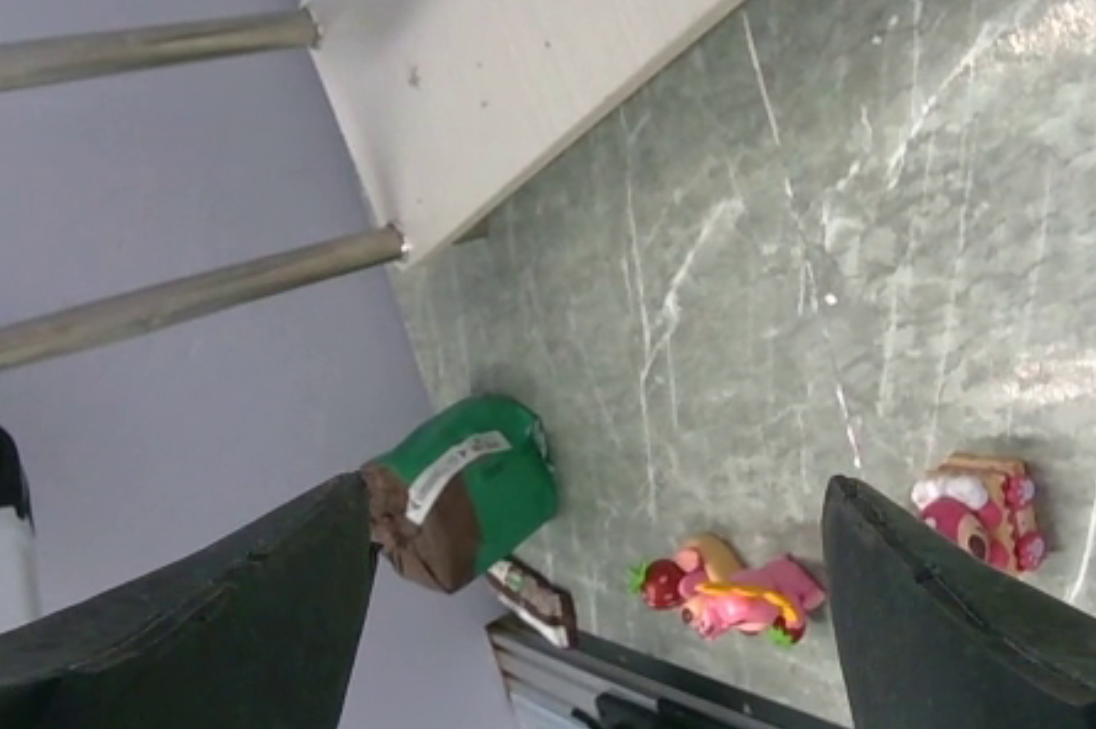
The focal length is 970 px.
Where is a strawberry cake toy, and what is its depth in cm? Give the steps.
Position in the image: (974, 496)
Edge pixels: (936, 467), (1042, 538)
Span in the image = √((1042 − 936)² + (538 − 467)²) = 128 px
True span ≈ 5.3 cm
Depth = focal length × true span ÷ span in the image = 970 × 5.3 ÷ 128 = 40.2 cm
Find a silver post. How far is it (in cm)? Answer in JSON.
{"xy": [72, 57], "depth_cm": 56.3}
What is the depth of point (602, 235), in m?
0.594
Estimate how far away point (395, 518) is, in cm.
70.7
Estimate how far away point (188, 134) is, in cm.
81.6
